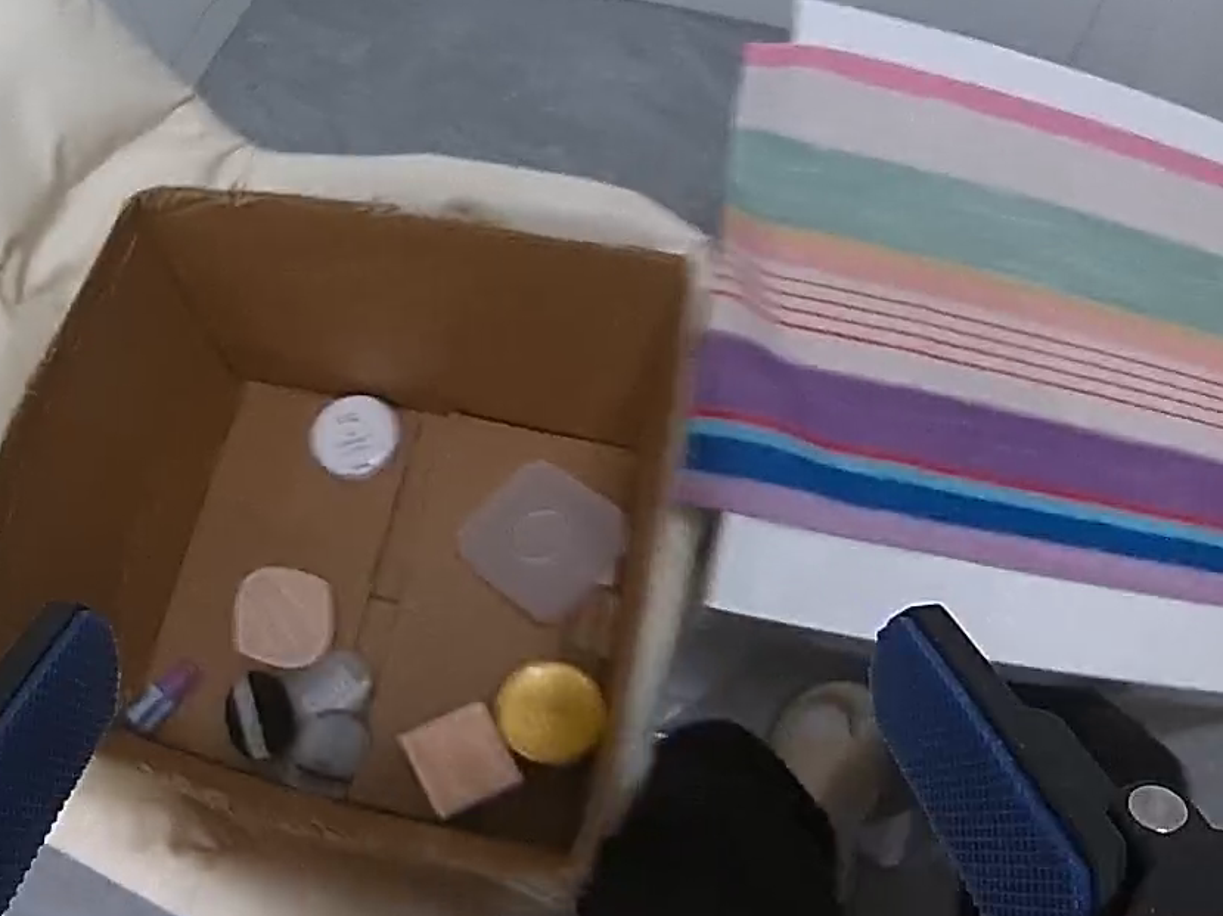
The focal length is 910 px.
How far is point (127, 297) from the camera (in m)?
0.470
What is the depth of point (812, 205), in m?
0.628
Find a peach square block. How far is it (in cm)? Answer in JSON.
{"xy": [456, 760], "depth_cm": 46.2}
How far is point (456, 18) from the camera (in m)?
1.398
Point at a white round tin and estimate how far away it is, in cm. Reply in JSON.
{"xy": [353, 437], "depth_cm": 59.1}
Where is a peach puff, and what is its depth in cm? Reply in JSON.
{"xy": [285, 617], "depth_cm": 53.3}
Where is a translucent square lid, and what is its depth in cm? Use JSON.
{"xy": [540, 537], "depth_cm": 53.4}
